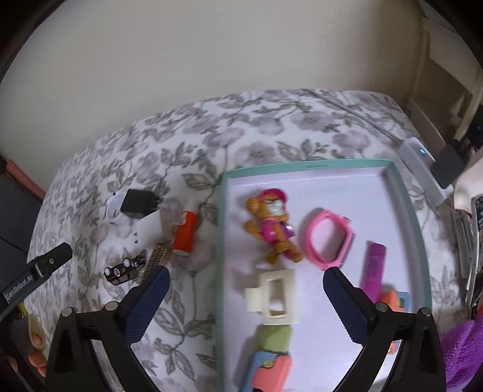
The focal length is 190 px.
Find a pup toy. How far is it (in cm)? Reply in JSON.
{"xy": [270, 228], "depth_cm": 17.1}
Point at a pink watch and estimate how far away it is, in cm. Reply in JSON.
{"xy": [312, 255], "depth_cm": 17.3}
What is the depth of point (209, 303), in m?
0.187
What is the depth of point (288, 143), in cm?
26.5
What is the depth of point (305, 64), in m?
0.297
